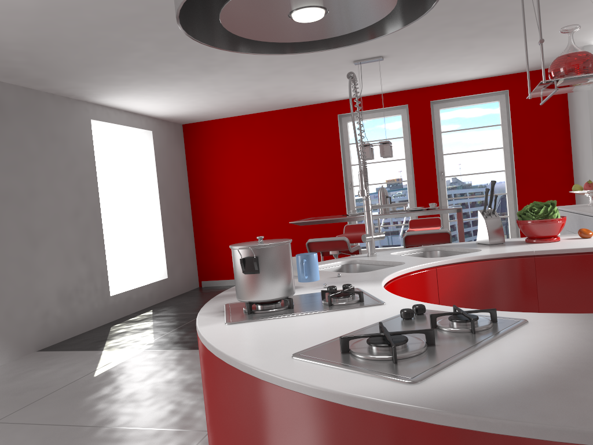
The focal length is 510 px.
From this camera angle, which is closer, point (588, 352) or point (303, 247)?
point (588, 352)

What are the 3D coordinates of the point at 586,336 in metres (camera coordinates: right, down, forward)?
(0.56, 0.22, 0.99)

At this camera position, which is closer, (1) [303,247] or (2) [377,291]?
(2) [377,291]

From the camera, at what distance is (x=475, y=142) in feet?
23.0

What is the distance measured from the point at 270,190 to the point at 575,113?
418 centimetres

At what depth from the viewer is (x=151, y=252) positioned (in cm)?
741

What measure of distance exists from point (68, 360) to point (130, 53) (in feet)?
8.98

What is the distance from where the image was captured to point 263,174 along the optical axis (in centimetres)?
780

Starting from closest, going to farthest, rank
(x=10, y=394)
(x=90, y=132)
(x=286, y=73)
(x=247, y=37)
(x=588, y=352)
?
(x=588, y=352) < (x=247, y=37) < (x=10, y=394) < (x=286, y=73) < (x=90, y=132)

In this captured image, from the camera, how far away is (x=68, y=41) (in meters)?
3.97

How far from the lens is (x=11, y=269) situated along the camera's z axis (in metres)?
4.78

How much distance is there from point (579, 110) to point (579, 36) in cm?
111

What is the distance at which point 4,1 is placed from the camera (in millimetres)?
3169

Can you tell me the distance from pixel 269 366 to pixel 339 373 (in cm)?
15

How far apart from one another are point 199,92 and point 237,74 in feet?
2.72

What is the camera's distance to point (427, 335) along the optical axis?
102 cm

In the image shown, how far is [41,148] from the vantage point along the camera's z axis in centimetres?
526

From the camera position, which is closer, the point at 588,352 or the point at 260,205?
the point at 588,352

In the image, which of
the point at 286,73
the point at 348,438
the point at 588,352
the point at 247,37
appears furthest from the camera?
the point at 286,73

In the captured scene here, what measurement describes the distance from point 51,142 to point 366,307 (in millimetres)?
4955

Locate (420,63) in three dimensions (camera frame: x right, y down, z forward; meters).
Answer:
(1.37, -1.77, 5.71)

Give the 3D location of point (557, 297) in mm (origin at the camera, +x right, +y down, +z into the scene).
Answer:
(1146, 329, 2255)

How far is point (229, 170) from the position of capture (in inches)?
313
